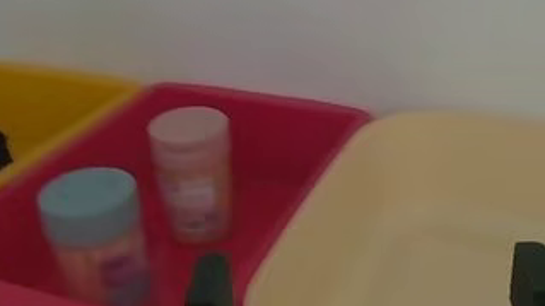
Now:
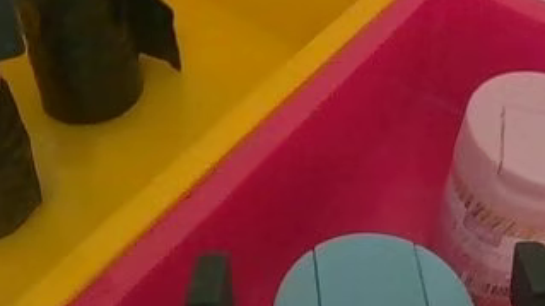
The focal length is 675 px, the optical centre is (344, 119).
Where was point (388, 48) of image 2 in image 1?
[124, 121]
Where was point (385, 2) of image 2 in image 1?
[122, 101]
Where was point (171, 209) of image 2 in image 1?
out of view
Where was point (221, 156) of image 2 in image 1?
[24, 168]
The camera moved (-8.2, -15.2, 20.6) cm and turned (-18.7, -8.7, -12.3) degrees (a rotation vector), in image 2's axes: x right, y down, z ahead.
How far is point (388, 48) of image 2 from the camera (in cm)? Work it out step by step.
Same point in image 1: (124, 121)
Lens distortion: small
With the camera's turn undone = (124, 121) rotated by (18.7, 8.7, 12.3) degrees = (252, -140)
Disparity in y = -140 − 48 = -188 px
Pixels from centre = -140 − 119 = -259 px
Depth = (focal length × move down − pixels from centre × move ahead) ÷ disparity = (675 × (-15.2) − (-259) × 20.6) ÷ (-188) = (-10260 − (-5335.4)) ÷ (-188) = -4924.6 ÷ (-188) = 26.2 cm
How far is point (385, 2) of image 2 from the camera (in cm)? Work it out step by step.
Same point in image 1: (122, 101)
Lens distortion: small
With the camera's turn undone = (122, 101) rotated by (18.7, 8.7, 12.3) degrees = (252, -162)
Disparity in y = -162 − 2 = -164 px
Pixels from centre = -162 − 119 = -281 px
Depth = (focal length × move down − pixels from centre × move ahead) ÷ disparity = (675 × (-15.2) − (-281) × 20.6) ÷ (-164) = (-10260 − (-5788.6)) ÷ (-164) = -4471.4 ÷ (-164) = 27.3 cm
